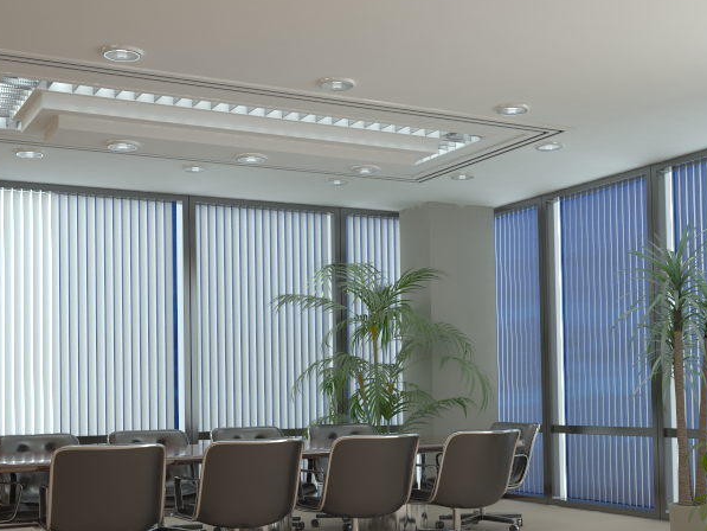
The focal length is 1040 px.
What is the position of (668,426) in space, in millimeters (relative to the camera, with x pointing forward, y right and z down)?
(8717, 2675, 1359)

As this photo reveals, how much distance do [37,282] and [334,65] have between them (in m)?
4.42

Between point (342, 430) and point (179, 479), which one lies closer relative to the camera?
point (179, 479)

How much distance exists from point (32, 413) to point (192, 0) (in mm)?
5296

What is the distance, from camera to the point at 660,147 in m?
8.40

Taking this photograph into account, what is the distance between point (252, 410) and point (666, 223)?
14.1 ft

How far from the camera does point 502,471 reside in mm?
7194

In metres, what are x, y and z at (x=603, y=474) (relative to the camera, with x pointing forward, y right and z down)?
(9.54, 2.33, 1.94)

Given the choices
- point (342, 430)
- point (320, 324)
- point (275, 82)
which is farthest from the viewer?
point (320, 324)

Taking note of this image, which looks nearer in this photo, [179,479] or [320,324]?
[179,479]

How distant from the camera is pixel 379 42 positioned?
5853 millimetres

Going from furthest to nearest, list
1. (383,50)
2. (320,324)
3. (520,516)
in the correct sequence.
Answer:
1. (320,324)
2. (520,516)
3. (383,50)

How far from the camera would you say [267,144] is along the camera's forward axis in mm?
7544

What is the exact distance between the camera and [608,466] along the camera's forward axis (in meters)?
9.49

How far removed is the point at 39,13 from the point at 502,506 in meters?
6.50

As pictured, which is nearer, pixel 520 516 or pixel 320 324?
pixel 520 516

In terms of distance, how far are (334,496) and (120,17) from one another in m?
3.15

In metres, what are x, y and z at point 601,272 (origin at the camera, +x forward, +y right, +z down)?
(9.74, 2.31, 0.06)

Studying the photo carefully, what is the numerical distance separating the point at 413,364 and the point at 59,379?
3511mm

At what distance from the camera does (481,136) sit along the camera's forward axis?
8.03m

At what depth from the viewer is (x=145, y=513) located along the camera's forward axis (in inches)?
237

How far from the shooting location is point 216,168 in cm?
899

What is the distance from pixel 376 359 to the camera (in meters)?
9.93
